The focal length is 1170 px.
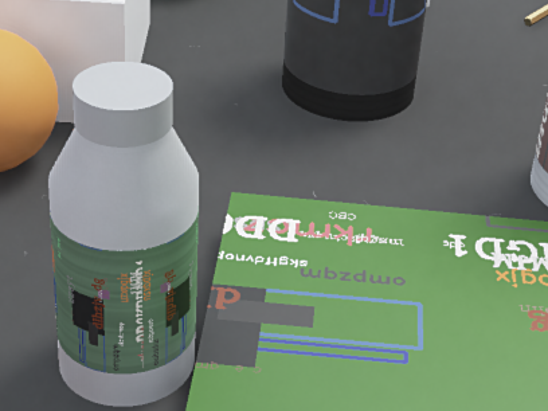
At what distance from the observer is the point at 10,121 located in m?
0.481

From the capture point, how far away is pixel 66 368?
16.05 inches

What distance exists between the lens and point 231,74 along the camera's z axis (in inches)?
23.52

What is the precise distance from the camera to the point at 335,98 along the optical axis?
56.0 cm

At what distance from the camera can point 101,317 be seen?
383 mm

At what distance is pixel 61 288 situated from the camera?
38.8 centimetres

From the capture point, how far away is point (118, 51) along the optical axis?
52.8cm

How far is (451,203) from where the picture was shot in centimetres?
51.4

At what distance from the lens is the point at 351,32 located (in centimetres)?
53.9

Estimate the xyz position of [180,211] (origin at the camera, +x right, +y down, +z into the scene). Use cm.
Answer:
(-2.9, 0.2, 36.9)
